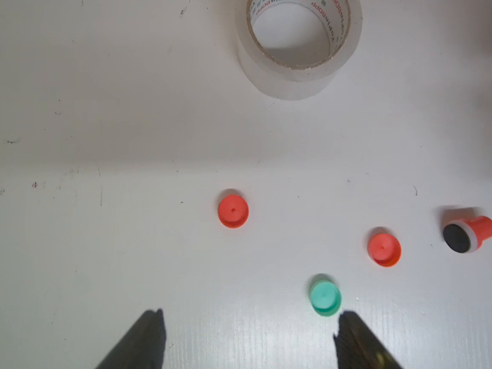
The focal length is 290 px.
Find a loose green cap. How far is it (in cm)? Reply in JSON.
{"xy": [325, 296], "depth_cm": 24.3}
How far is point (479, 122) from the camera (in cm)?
26.2
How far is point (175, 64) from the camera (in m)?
0.259
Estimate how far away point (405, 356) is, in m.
0.243
